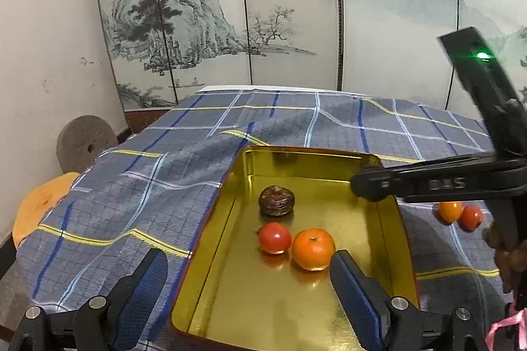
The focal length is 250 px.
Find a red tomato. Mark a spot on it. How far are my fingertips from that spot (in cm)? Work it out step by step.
Where the fingertips would meet: pixel (246, 248), depth ~ 13.1 cm
Red tomato: pixel (274, 236), depth ~ 22.4 cm
Ahead = object depth - fingertip depth = 22.4 - 13.1 = 9.3 cm
Right of the fingertips ~ 2.5 cm
Down from the fingertips ~ 1.3 cm
Distance = sqrt(ahead**2 + right**2 + down**2) = sqrt(9.3**2 + 2.5**2 + 1.3**2) = 9.7 cm
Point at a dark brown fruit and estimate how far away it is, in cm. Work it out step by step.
Pixel: (276, 200)
Opposite edges: (258, 201), (294, 201)
Apparent size = 294 - 258 = 36 px
Actual size ~ 4.0 cm
Depth = focal length * actual size / apparent size = 250 * 4.0 / 36 = 27.8 cm
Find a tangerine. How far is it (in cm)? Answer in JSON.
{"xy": [312, 247], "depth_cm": 20.4}
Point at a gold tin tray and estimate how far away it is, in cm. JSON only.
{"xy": [245, 298], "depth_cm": 20.3}
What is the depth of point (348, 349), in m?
0.154
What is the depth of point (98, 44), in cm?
127.5
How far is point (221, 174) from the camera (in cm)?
34.3
